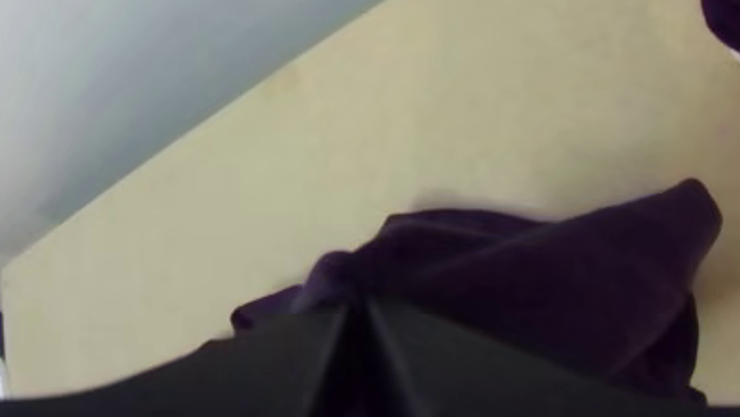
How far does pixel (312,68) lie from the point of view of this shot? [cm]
Depth: 47 centimetres.
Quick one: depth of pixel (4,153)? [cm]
78 centimetres.
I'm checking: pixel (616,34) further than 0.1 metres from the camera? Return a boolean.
True
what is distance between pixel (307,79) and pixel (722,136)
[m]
approx 0.30 metres
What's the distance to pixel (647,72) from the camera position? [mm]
About 312 millimetres.
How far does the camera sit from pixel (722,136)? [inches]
Estimated at 11 inches.
